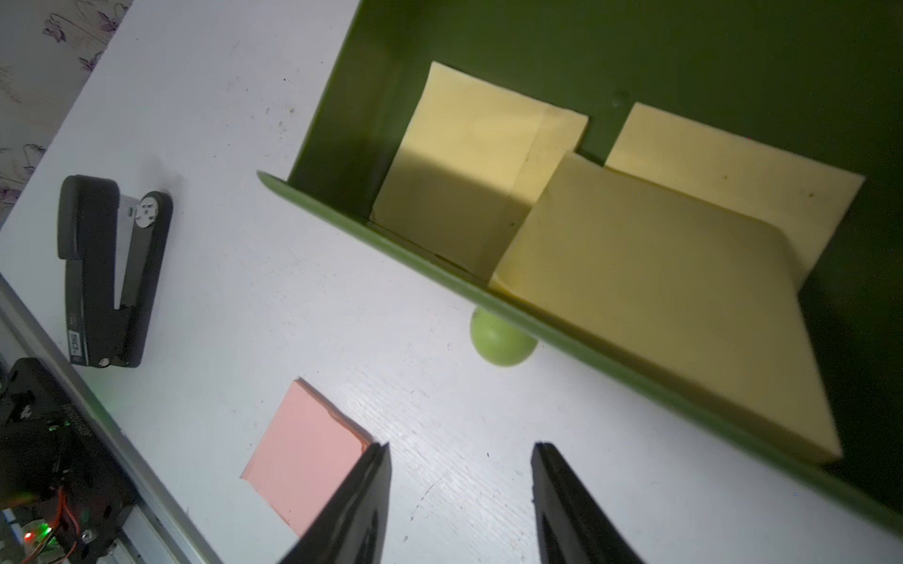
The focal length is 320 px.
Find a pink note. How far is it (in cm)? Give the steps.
Pixel: (303, 449)
Edge pixels: (265, 500), (336, 407)
Size in pixels = √((336 − 265)² + (500 − 407)²) = 117 px
Real size ≈ 8.4 cm
Depth = focal length × real size / size in pixels = 320 × 8.4 / 117 = 23.0 cm
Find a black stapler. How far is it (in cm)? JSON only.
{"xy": [107, 272], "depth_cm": 26.4}
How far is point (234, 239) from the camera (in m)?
0.27
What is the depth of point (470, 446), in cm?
20.1
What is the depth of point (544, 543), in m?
0.09
